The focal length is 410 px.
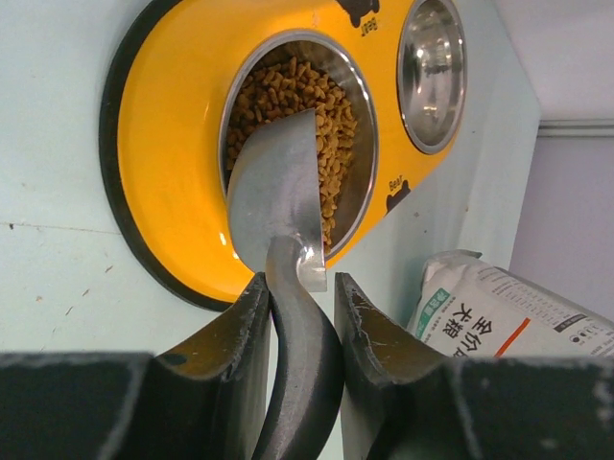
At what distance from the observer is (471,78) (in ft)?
1.717

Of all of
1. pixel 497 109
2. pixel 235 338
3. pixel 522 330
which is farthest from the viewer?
pixel 497 109

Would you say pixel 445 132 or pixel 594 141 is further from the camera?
pixel 594 141

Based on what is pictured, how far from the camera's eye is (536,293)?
40.0 centimetres

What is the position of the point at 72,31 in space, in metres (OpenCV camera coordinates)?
(-0.106, -0.090, 0.186)

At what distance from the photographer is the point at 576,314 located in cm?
37.5

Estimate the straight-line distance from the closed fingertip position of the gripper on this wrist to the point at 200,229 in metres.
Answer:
0.090

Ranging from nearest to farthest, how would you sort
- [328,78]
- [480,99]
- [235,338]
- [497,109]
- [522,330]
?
[235,338] → [328,78] → [522,330] → [480,99] → [497,109]

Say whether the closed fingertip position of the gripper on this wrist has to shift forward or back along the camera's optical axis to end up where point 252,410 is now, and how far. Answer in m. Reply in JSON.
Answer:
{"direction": "back", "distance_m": 0.065}

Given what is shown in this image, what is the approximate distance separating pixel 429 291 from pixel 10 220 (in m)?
0.404

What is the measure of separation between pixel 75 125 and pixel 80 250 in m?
0.060

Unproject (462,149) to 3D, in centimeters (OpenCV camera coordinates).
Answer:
(20.4, -10.6, 53.8)

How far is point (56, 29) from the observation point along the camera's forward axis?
0.594 ft

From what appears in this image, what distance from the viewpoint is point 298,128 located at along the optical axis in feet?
0.548

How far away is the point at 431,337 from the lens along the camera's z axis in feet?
1.456

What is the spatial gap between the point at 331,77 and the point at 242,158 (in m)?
0.124

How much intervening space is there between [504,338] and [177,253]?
0.324 meters

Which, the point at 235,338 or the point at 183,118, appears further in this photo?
the point at 183,118

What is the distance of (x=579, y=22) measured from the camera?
54.1 centimetres

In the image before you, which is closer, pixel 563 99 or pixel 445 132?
pixel 445 132

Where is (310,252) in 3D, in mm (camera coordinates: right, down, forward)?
(1, 8, 154)

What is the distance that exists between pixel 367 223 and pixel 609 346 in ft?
0.774

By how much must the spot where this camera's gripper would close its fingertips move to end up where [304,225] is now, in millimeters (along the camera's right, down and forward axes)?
(-1, -21, 7)

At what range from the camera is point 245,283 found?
25.4 centimetres

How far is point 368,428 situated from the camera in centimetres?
7.0

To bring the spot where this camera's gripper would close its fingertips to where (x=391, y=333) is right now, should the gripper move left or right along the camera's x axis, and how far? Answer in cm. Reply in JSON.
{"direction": "right", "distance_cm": 1.8}

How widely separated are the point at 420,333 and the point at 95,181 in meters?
0.371
